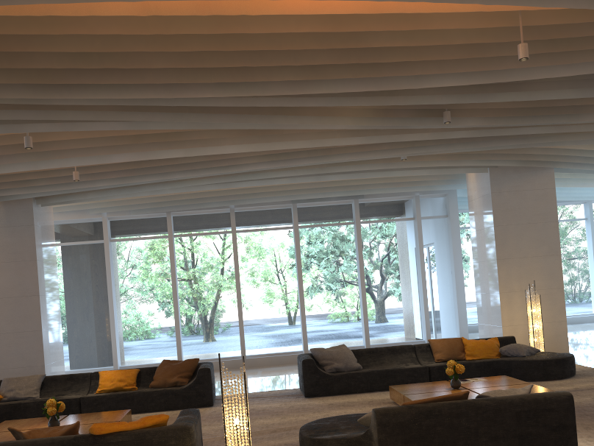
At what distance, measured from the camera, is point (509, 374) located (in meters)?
9.51

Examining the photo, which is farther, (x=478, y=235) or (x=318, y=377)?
(x=478, y=235)

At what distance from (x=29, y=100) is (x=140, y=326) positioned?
8.77m

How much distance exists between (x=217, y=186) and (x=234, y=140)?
9.84 feet

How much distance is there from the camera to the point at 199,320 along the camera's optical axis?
14.2m

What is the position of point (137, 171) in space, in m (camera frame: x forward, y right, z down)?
(10.25, -2.48, -0.80)

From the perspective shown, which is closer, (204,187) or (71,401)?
(71,401)

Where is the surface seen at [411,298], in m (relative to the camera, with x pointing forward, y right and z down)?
(14.67, 2.58, 1.70)

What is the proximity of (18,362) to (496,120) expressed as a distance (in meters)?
8.80

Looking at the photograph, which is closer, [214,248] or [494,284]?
[494,284]

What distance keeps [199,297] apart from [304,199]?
3165 mm

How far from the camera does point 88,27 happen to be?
5.50m

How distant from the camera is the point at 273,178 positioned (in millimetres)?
11623

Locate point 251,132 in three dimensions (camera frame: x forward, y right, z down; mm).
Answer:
(8682, -594, -1172)

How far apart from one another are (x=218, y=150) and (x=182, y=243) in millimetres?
5907

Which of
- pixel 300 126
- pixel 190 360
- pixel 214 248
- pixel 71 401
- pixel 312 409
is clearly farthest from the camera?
pixel 214 248

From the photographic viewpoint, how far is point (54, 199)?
11656 millimetres

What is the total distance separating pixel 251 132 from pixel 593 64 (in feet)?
13.4

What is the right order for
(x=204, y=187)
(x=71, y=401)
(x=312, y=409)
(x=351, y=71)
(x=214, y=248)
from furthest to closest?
(x=214, y=248), (x=204, y=187), (x=71, y=401), (x=312, y=409), (x=351, y=71)

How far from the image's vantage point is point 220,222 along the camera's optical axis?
1450cm

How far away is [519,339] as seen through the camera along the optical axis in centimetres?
1206

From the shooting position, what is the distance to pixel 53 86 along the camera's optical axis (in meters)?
5.99

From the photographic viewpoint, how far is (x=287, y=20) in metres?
5.83
